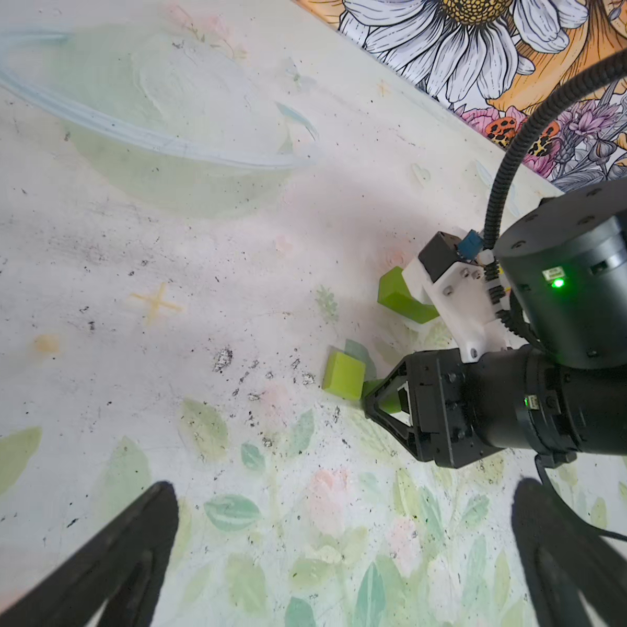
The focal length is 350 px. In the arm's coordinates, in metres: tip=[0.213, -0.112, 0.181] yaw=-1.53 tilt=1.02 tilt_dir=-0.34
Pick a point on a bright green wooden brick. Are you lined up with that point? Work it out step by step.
Bright green wooden brick: at (396, 299)
Spot straight below the gripper: (204, 495)
Error right in the picture ≈ 0.154 m
Error up in the picture ≈ 0.160 m
Picture right, in the arm's axes = (cos(yaw), sin(yaw)) = (cos(-1.53), sin(-1.53)) = (0.041, -0.999)
Picture up, in the arm's axes = (-sin(yaw), cos(yaw)) = (0.999, 0.041)
Move = error right * picture right + error up * picture up = 0.154 * (0.041, -0.999) + 0.160 * (0.999, 0.041) = (0.166, -0.147) m
Target = tip + move = (0.213, -0.112) + (0.166, -0.147) = (0.379, -0.259) m
Length of the move = sqrt(0.166^2 + (-0.147)^2) = 0.222 m
Lined up (within 0.02 m)? 0.222 >= 0.02, so no
